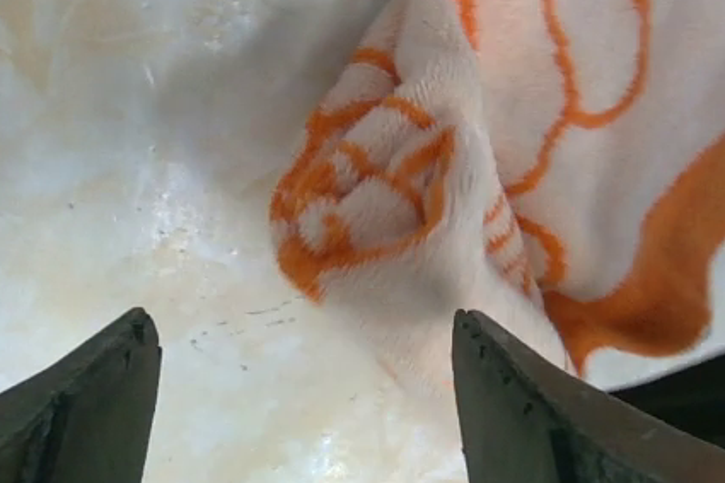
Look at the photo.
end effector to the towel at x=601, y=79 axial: 10.2 centimeters
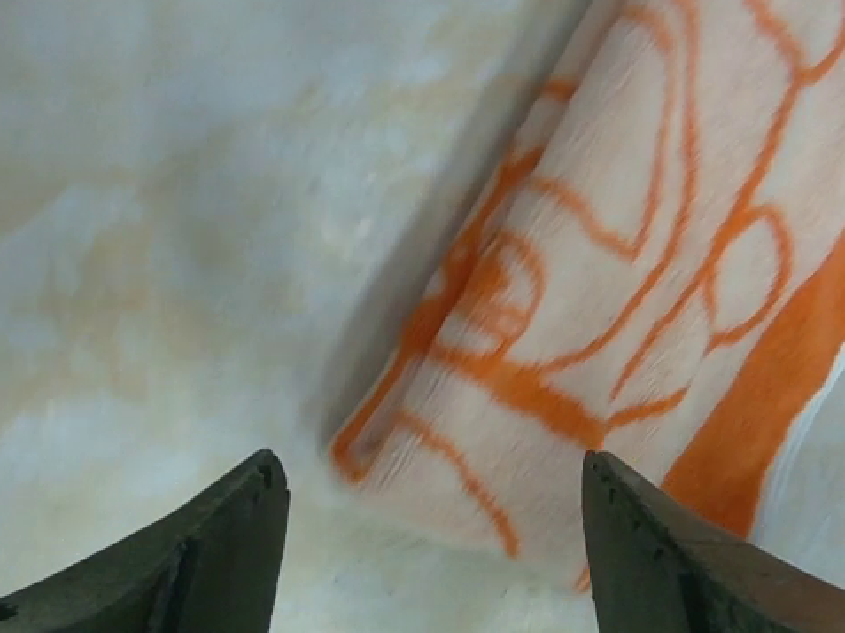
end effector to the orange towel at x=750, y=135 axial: 11.2 centimeters
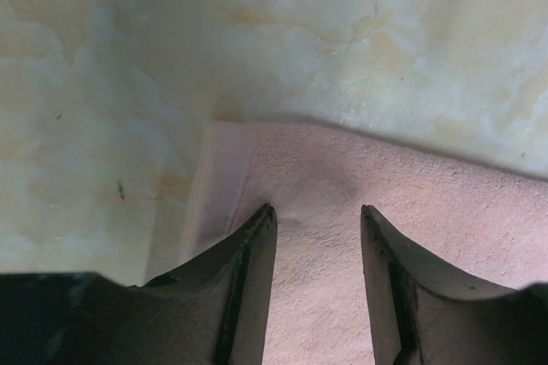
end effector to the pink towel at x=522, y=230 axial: 2.4 centimeters
